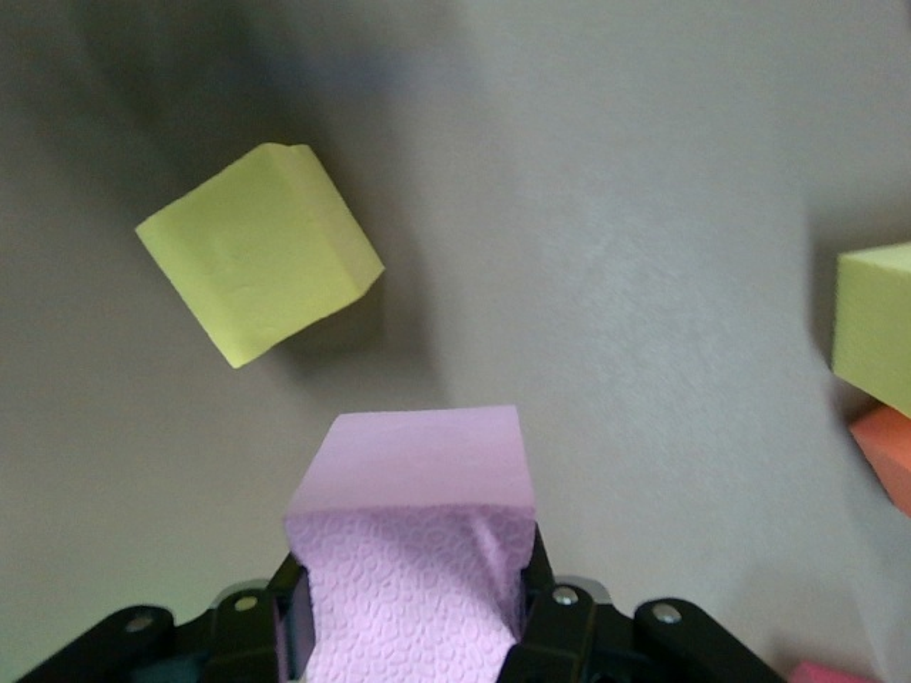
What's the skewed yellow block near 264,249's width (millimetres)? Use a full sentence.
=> Width-wise, the skewed yellow block near 264,249 comes in at 76mm.
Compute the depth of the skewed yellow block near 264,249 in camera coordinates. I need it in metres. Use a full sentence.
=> Along the camera's viewing axis, the skewed yellow block near 264,249 is 0.193m out.
